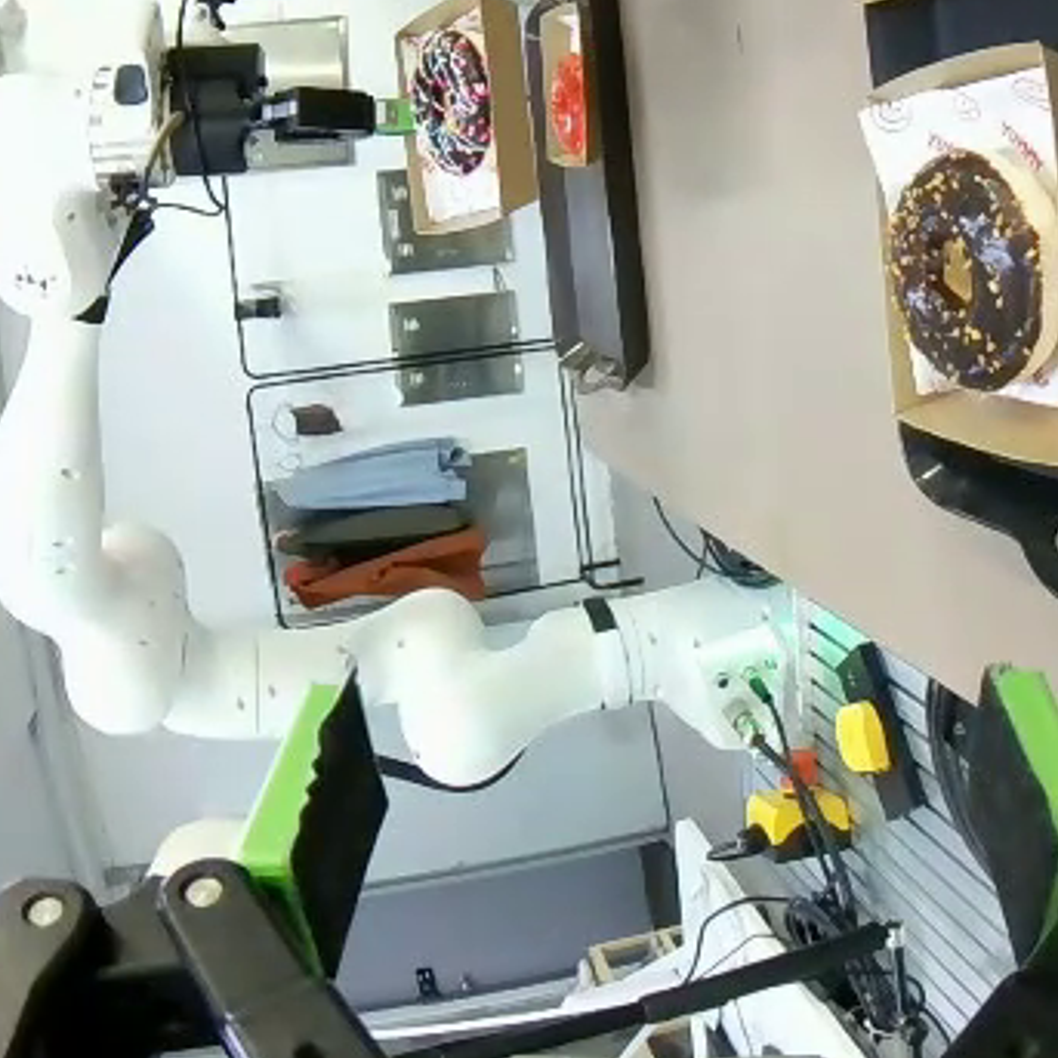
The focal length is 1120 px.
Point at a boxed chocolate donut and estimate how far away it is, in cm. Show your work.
Position in the image: (991, 140)
Edge pixels: (979, 55), (1007, 455)
Size in the image = √((1007 - 979)² + (455 - 55)²) = 401 px
Actual size ≈ 14.6 cm
Depth = focal length × actual size / size in the image = 1120 × 14.6 / 401 = 40.8 cm
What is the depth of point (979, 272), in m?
0.39
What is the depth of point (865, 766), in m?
0.89
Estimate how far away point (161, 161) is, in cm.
67.4
